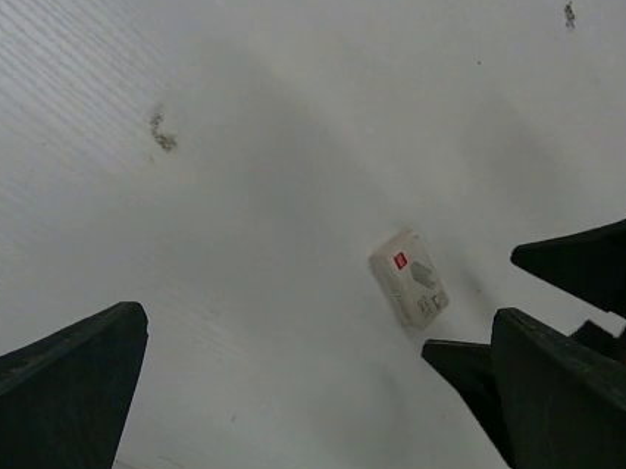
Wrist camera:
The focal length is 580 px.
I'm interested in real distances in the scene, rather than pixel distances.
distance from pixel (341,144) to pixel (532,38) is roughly 7.8 in
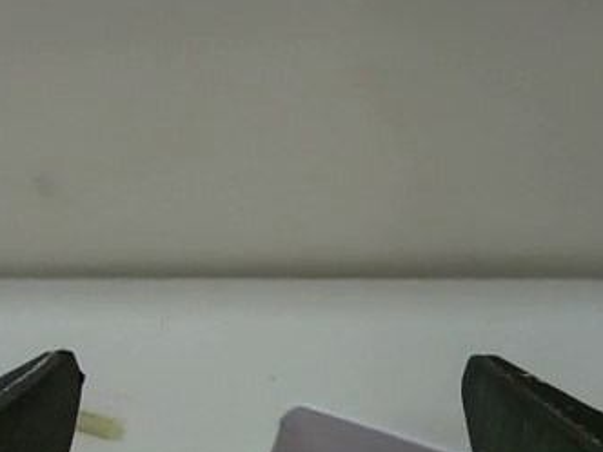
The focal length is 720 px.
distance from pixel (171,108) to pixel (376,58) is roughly 5.2 in
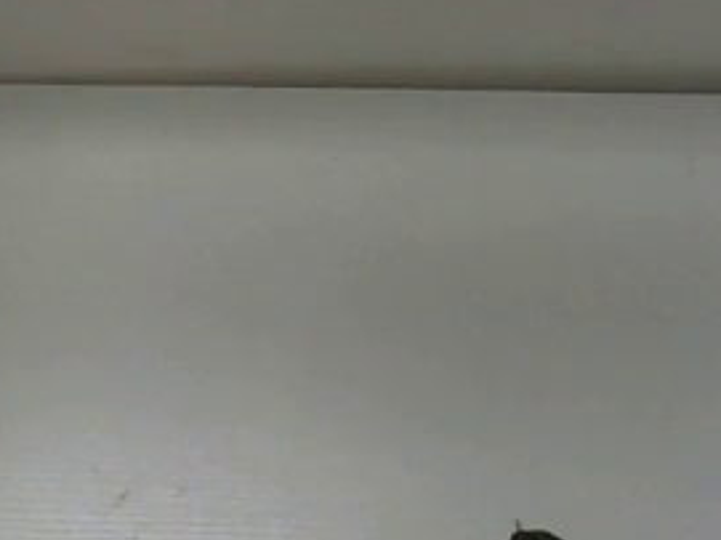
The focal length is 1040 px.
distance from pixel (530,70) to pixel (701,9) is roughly 3.5 in
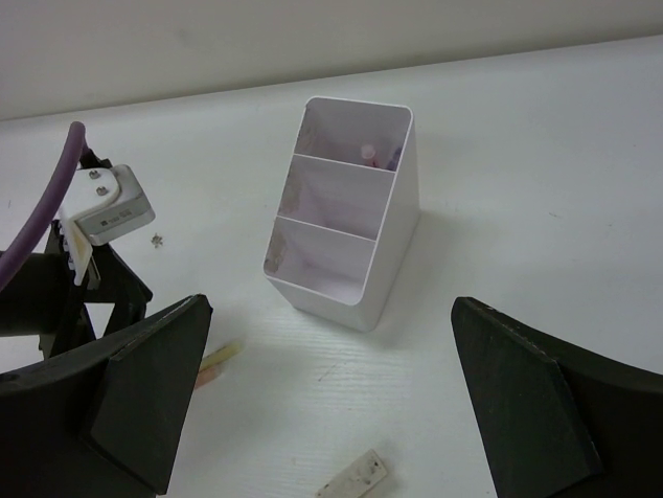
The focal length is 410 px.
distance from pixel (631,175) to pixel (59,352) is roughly 19.5 in
